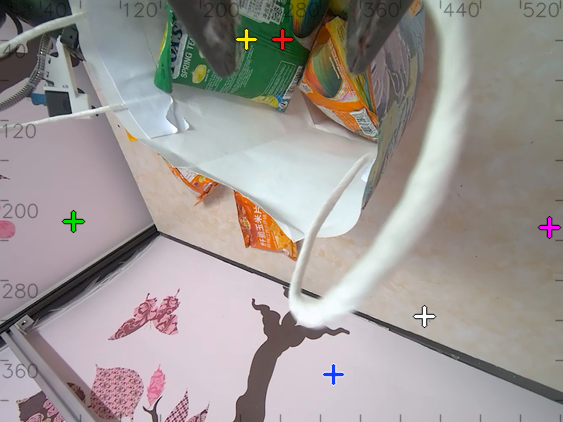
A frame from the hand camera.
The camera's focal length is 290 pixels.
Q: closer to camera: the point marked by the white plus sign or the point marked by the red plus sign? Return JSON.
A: {"result": "point marked by the red plus sign"}
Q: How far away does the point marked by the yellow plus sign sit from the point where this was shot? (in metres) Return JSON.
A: {"result_m": 0.241}
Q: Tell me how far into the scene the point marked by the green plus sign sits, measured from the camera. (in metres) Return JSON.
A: {"result_m": 0.825}
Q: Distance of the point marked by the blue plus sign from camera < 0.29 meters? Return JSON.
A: {"result": false}
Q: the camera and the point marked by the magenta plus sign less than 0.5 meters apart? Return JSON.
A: {"result": true}
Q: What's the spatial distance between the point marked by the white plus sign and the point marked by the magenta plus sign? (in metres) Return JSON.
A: {"result_m": 0.236}
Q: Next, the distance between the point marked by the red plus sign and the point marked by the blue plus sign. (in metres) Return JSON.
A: {"result_m": 0.526}
